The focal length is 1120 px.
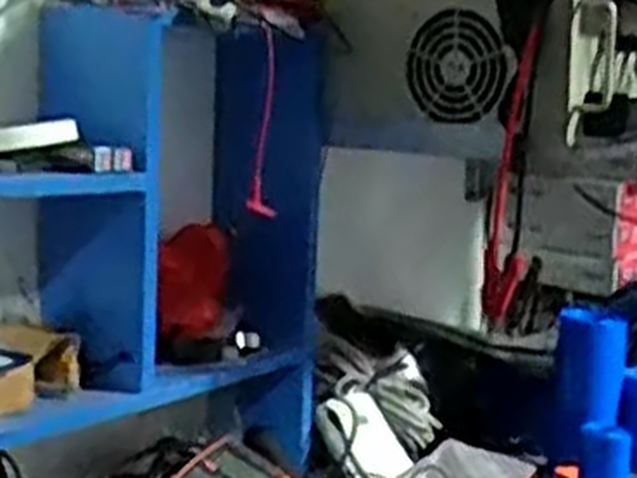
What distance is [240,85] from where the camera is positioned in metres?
1.149

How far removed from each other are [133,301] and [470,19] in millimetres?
450

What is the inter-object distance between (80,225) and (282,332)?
28.6cm

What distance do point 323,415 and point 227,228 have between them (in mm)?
269

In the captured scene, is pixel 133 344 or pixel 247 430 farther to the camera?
pixel 247 430

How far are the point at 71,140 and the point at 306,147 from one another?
0.286m

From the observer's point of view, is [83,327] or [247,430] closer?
[83,327]

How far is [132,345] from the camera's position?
1.118 m

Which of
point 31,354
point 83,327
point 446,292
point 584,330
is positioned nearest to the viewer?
point 31,354

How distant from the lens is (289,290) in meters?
1.264

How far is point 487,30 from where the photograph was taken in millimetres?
1158

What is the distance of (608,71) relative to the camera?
1.094 metres

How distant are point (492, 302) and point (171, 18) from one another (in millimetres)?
435

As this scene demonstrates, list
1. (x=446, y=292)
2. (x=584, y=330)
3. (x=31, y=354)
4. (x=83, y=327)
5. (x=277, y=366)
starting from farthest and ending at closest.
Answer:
(x=446, y=292), (x=584, y=330), (x=277, y=366), (x=83, y=327), (x=31, y=354)

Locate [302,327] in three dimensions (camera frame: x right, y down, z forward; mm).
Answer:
(-18, 102, 1297)

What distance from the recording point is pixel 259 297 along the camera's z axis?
125.9cm

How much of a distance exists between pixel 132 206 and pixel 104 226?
0.042 metres

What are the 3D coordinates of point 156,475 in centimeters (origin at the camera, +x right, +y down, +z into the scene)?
(-17.4, 25.3, 120.6)

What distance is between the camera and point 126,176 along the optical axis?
3.443 ft

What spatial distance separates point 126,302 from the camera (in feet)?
3.642

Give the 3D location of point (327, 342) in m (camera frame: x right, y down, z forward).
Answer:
(0.011, 0.137, 1.482)

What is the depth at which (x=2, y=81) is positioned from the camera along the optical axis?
44.86 inches

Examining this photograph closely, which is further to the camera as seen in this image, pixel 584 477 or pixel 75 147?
pixel 584 477
